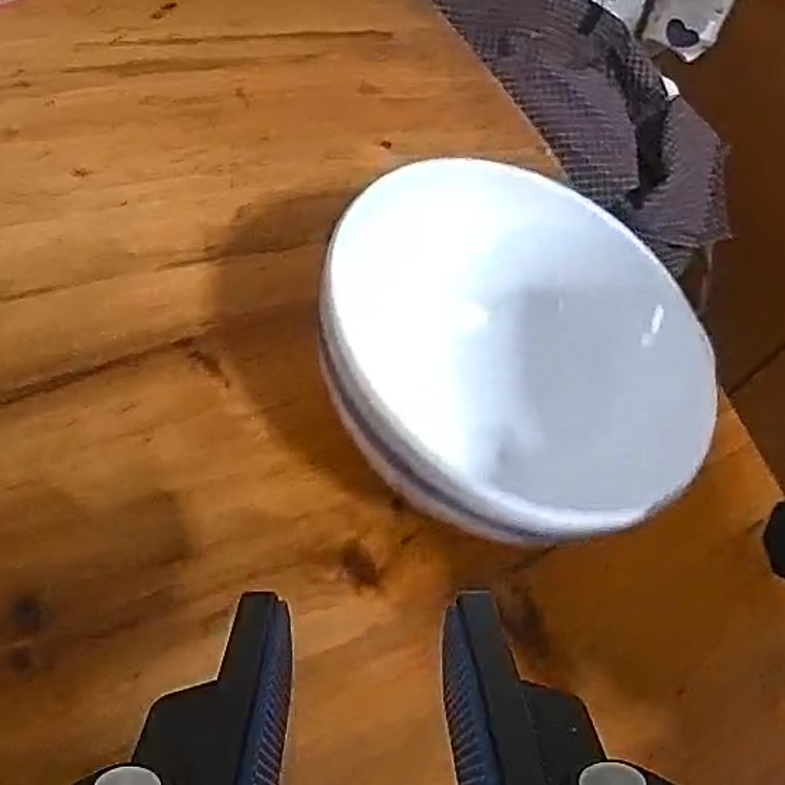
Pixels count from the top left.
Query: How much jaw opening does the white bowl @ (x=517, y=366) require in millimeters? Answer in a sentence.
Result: Width-wise, the white bowl @ (x=517, y=366) comes in at 107 mm.
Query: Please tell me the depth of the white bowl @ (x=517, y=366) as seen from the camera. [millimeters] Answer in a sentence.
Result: The camera sees the white bowl @ (x=517, y=366) at a depth of 255 mm.
